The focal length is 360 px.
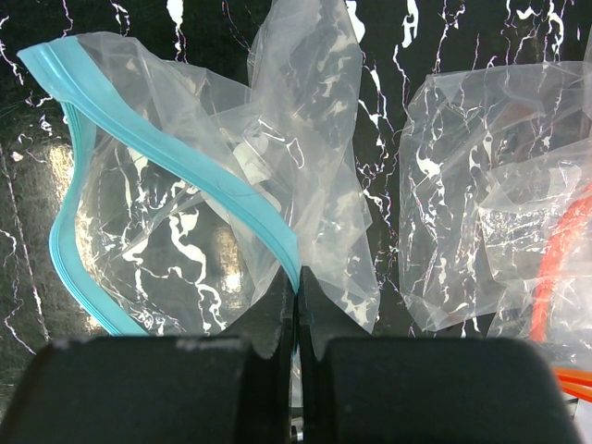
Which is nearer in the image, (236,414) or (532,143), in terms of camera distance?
(236,414)

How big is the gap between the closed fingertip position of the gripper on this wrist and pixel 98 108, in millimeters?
90

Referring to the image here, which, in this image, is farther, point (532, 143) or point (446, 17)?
point (532, 143)

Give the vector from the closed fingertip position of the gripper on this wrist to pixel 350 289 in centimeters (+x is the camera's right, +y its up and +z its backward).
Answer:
(5.0, -4.2, -19.6)

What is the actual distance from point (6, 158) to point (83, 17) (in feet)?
0.364

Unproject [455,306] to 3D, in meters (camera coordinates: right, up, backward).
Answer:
(0.165, -0.085, -0.381)

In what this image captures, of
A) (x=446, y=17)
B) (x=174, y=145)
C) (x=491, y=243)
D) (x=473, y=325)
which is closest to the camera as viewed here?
(x=174, y=145)

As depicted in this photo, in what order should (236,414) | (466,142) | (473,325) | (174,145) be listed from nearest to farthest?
(236,414), (174,145), (466,142), (473,325)

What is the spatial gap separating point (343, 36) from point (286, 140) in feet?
0.297

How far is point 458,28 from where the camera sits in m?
0.298

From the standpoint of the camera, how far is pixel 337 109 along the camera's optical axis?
0.294 meters

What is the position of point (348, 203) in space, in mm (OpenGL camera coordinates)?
(43, 20, -319)

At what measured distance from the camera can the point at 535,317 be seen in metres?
0.369

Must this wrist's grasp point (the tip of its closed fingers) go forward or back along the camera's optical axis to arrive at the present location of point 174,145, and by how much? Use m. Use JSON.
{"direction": "back", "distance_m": 0.032}

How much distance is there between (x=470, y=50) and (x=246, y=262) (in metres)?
0.263

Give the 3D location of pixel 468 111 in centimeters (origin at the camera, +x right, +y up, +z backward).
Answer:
(15.0, 10.2, -32.0)

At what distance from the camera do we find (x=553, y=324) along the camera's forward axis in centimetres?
36.8

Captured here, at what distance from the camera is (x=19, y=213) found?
0.262 m

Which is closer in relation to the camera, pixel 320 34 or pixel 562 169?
pixel 320 34

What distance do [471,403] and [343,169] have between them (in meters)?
0.287

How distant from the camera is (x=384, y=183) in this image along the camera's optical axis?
32.2cm

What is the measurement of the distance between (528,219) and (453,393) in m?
0.378

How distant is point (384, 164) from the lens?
0.317 m

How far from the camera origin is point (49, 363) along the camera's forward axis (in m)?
0.033

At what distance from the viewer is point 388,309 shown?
1.191 ft

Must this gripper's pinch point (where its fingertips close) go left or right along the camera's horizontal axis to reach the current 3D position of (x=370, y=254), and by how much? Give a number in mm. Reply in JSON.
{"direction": "right", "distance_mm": 68}

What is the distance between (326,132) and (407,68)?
85 millimetres
